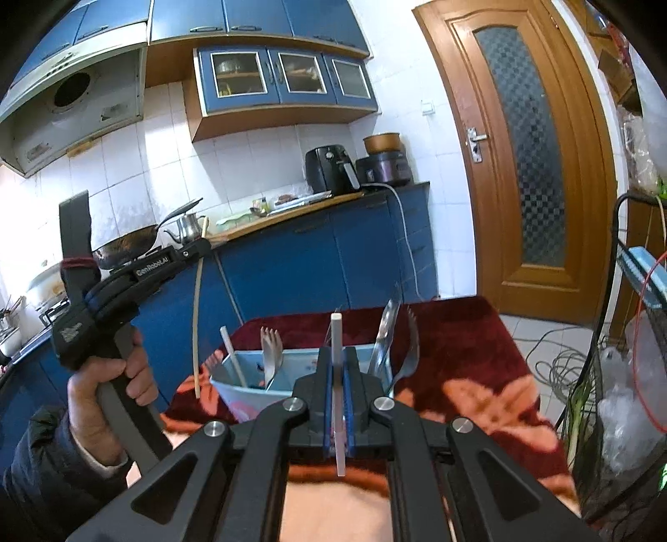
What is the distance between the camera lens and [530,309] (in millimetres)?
1113

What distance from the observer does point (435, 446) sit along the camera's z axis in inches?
2.53

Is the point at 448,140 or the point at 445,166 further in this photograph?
the point at 445,166

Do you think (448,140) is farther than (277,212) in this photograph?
Yes

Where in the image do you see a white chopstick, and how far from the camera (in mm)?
(232, 355), 289 mm

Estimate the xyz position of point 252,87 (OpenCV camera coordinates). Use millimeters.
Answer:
(-368, -911, 845)

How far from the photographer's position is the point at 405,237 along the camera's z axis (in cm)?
132.8

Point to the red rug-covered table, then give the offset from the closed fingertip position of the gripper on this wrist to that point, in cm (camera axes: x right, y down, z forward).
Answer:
[458, 358], offset (17.9, 6.3, 20.1)

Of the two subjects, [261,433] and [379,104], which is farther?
[379,104]

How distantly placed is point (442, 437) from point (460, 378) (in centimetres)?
27.3

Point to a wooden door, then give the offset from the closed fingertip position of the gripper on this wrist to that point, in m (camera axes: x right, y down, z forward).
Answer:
[525,166], offset (0.913, -0.624, 0.732)

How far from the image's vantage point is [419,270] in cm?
147.0

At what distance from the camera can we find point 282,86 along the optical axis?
92.5 cm

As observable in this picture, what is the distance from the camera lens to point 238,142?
114.8cm

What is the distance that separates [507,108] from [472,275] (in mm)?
1016

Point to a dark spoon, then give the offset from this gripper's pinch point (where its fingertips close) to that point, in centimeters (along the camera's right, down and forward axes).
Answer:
(411, 355), offset (6.5, 2.0, 7.9)

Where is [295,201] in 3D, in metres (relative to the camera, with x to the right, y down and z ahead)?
(-0.166, -0.375, 1.045)

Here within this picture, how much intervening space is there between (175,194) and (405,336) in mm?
1196

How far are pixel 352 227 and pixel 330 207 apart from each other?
157 millimetres

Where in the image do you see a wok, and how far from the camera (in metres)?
(124, 246), 0.638 metres

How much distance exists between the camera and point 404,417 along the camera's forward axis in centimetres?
7.2

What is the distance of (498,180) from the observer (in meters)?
0.990

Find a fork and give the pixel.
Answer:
[271, 350]
